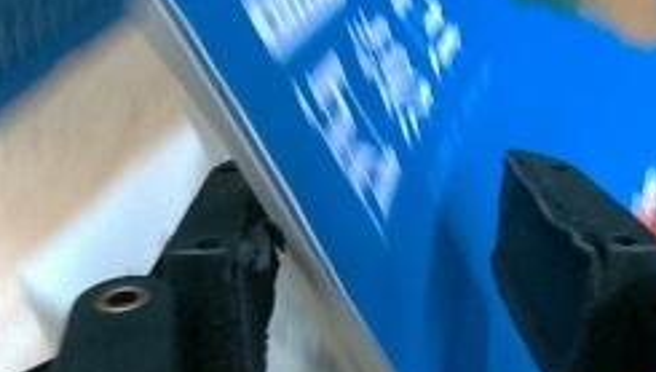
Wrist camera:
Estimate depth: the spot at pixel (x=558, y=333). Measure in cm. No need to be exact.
8 cm

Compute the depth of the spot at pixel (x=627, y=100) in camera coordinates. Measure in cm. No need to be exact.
19 cm

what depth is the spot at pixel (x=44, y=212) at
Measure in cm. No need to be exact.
17 cm

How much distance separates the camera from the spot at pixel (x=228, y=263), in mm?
77 mm

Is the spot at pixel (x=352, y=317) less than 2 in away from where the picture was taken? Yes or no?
no

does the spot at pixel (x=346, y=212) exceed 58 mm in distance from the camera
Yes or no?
yes

